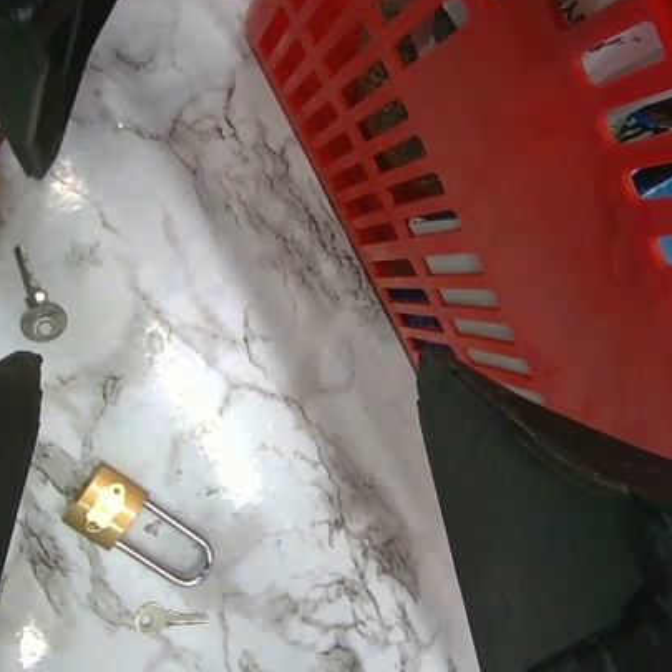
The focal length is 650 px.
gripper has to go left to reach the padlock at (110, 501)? yes
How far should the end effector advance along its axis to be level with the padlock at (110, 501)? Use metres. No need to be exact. 0.03 m
